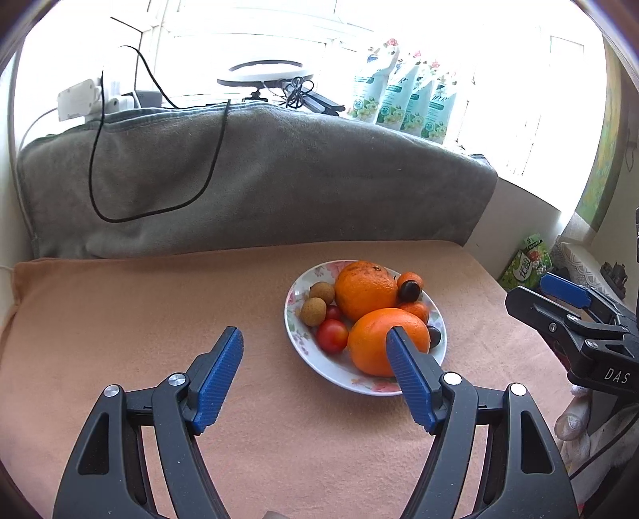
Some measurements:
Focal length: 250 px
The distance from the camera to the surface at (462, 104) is 1019 millimeters.
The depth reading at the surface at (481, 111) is 1042 millimeters.
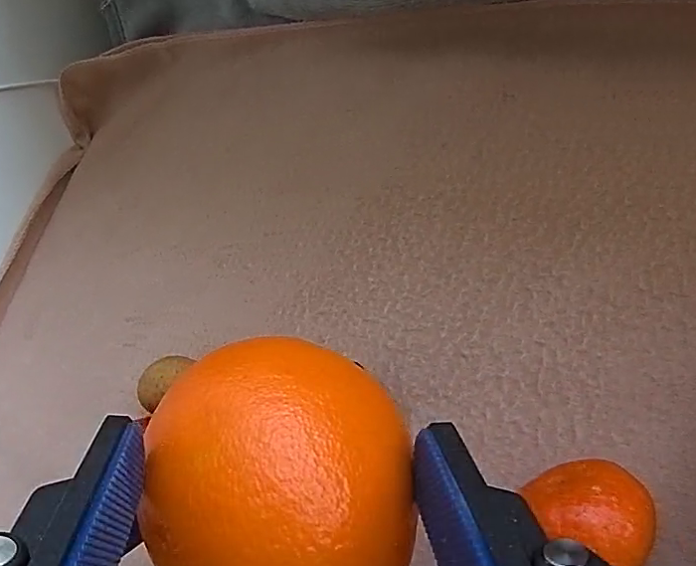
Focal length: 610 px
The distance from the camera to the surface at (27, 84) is 369 millimeters.
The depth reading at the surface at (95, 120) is 401 millimeters.
